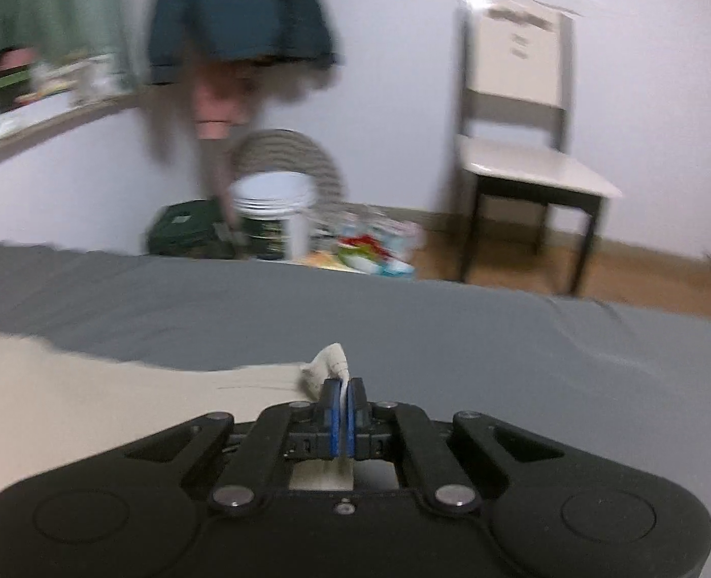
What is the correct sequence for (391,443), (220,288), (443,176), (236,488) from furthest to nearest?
1. (443,176)
2. (220,288)
3. (391,443)
4. (236,488)

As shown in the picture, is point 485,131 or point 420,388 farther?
point 485,131

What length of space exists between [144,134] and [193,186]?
35.8 centimetres

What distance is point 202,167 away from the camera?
4.455ft

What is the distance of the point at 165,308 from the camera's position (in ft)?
0.88

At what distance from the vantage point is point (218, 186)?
136.3cm

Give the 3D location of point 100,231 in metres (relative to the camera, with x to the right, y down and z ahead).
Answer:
(-0.730, -0.170, 0.906)

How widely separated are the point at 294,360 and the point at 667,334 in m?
0.30

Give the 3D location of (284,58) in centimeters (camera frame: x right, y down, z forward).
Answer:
(-21.6, -72.8, 102.3)

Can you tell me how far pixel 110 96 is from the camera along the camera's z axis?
796mm

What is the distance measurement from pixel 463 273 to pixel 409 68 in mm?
720

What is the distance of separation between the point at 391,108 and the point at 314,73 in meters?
0.30

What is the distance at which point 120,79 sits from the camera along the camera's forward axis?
810 mm

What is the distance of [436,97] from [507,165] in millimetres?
492

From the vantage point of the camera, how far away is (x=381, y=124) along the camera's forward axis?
4.121 ft

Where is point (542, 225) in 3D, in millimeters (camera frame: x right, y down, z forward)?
(711, -245, 1310)

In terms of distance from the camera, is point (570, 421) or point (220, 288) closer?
point (570, 421)

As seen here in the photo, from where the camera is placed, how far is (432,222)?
1.42 metres

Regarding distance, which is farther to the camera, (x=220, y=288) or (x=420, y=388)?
(x=220, y=288)

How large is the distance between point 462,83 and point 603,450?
1.26 m

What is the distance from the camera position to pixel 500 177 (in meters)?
0.84

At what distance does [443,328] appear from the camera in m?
0.25

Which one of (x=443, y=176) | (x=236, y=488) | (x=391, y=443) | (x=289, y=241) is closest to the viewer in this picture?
(x=236, y=488)
